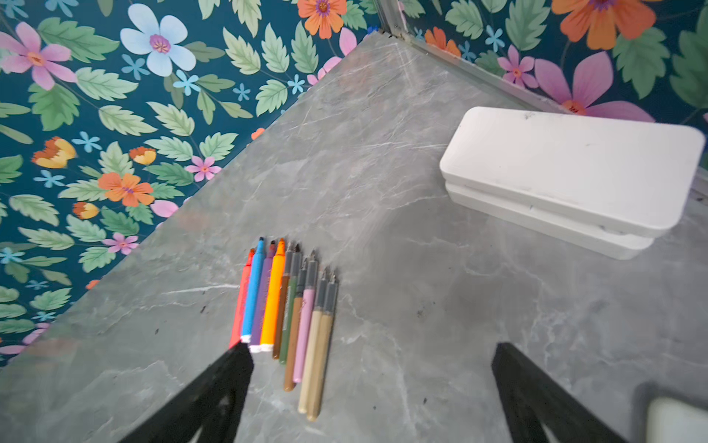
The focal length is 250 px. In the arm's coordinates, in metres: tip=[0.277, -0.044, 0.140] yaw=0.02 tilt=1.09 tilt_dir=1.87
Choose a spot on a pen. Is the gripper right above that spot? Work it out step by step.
Pen: pixel (311, 280)
Where the gripper would land: (446, 367)
Offset right in the picture ≈ -0.132 m
Offset up in the picture ≈ 0.081 m
Picture right, in the arm's axes = (cos(yaw), sin(yaw)) = (cos(0.02), sin(0.02)) = (1.000, 0.020)
Picture up, in the arm's axes = (-sin(yaw), cos(yaw)) = (-0.020, 1.000)
Move = offset right × picture right + offset up × picture up = -0.132 × (1.000, 0.020) + 0.081 × (-0.020, 1.000) = (-0.134, 0.078) m
Target = tip + move = (0.277, -0.044) + (-0.134, 0.078) = (0.143, 0.034) m
Distance to move = √((-0.134)² + 0.078²) = 0.155 m
Lined up (within 0.02 m)? 0.155 ≥ 0.02, so no
